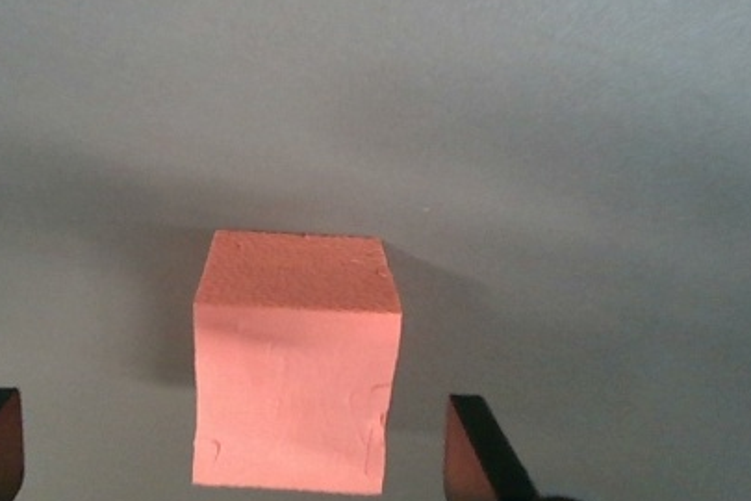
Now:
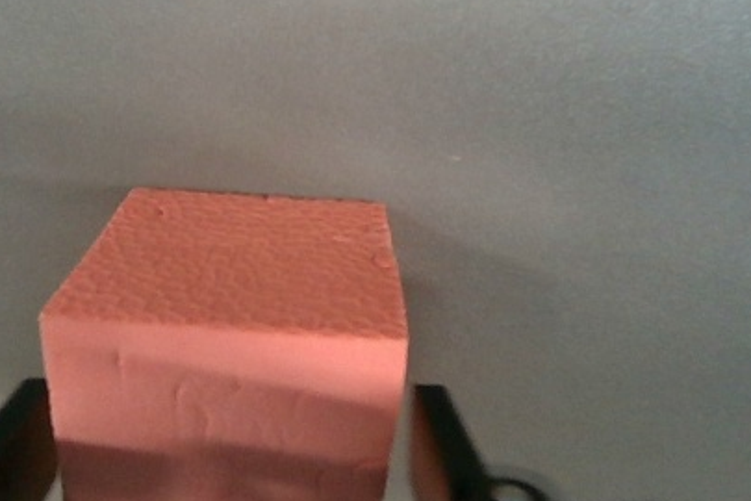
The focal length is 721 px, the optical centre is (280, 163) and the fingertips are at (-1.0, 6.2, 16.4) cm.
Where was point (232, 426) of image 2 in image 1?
[303, 366]
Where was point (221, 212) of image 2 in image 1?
[278, 245]
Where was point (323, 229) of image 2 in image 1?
[344, 255]
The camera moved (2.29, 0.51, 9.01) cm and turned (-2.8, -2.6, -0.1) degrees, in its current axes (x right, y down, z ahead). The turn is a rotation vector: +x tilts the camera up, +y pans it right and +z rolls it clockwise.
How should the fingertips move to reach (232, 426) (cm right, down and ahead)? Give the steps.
Match in image 1: (303, 366)
Lens distortion: small
With the camera's turn undone = (303, 366) rotated by (2.8, 2.6, 0.1) degrees = (335, 329)
Disparity in x = 335 − 232 = 103 px
Pixels from centre = 335 − 280 = 55 px
Depth = (focal length × move right − pixels from centre × move ahead) / disparity = (721 × 2.29 − 55 × 9.01) / 103 = (1651.09 − 495.55) / 103 = 1155.54 / 103 = 11.2 cm
Right of the camera = (x − centre x) × depth / focal length = (232 − 280) × 11.2 / 721 = -0.7 cm
Down from the camera = (y − centre y) × depth / focal length = (426 − 163) × 11.2 / 721 = 4.1 cm
Offset = (right, down, depth) − fingertips = (-0.7, 4.1, 11.2) − (-1.0, 6.2, 16.4) = (0.3, -2.1, -5.2) cm
Between the fingers? no
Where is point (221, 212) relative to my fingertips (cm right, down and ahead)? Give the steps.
Match in image 1: (278, 245)
Lens distortion: small
With the camera's turn undone = (278, 245) rotated by (2.8, 2.6, 0.1) degrees = (311, 210)
Disparity in x = 311 − 221 = 90 px
Pixels from centre = 311 − 280 = 31 px
Depth = (focal length × move right − pixels from centre × move ahead) / disparity = (721 × 2.29 − 31 × 9.01) / 90 = (1651.09 − 279.31) / 90 = 1371.78 / 90 = 15.2 cm
Right of the camera = (x − centre x) × depth / focal length = (221 − 280) × 15.2 / 721 = -1.2 cm
Down from the camera = (y − centre y) × depth / focal length = (212 − 163) × 15.2 / 721 = 1.0 cm
Offset = (right, down, depth) − fingertips = (-1.2, 1.0, 15.2) − (-1.0, 6.2, 16.4) = (-0.2, -5.2, -1.2) cm
Between the fingers? no
